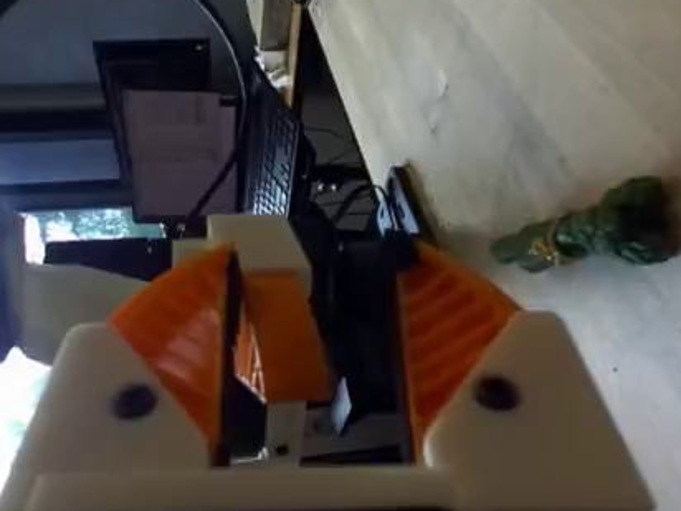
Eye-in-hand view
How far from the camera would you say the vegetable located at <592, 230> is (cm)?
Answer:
25.5cm.
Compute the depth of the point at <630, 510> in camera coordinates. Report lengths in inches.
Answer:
4.0in.
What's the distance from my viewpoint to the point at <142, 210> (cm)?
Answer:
136.4cm.
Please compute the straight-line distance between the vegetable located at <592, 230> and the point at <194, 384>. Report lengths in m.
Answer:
0.191m.
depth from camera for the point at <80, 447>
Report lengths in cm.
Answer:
10.7cm.
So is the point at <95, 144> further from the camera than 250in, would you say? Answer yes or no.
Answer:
No.
